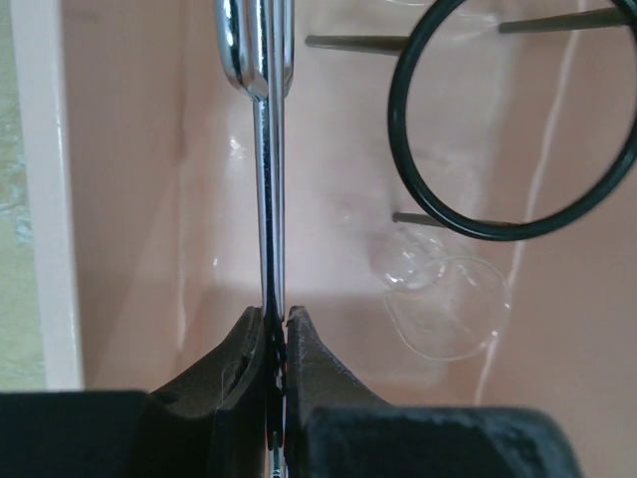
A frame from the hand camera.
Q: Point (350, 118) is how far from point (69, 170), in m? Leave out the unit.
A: 0.17
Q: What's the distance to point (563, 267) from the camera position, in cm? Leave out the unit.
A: 20
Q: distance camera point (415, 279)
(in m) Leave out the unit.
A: 0.28
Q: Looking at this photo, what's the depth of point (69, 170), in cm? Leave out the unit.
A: 11
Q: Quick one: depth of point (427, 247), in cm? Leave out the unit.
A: 27
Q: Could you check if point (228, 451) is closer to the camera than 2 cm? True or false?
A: False
